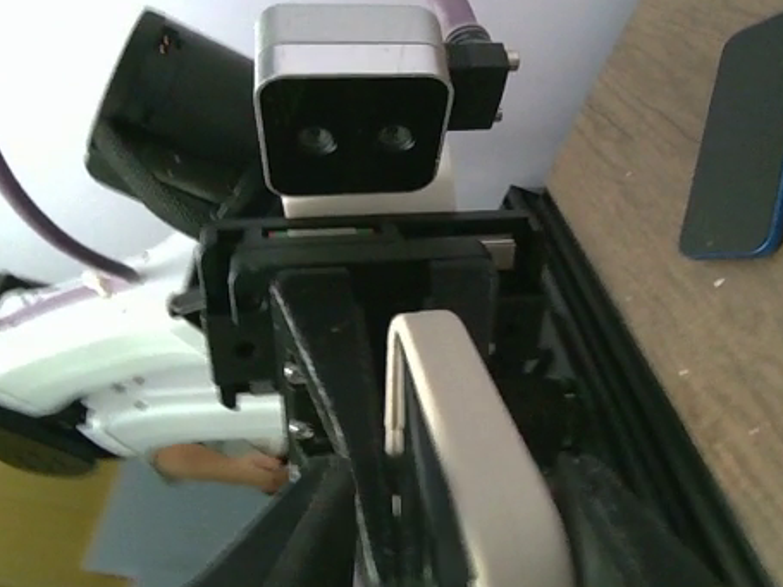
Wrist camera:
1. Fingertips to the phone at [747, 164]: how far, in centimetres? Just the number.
33
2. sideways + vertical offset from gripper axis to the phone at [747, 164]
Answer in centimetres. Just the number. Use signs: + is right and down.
[16, 4]
